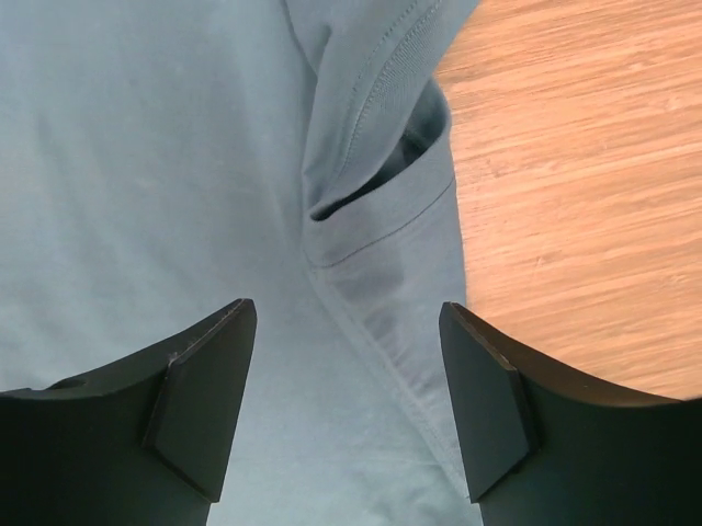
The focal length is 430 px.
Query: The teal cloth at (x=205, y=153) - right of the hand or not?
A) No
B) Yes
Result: A
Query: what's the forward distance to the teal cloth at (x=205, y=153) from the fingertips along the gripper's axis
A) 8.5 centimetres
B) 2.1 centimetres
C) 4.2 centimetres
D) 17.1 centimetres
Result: A
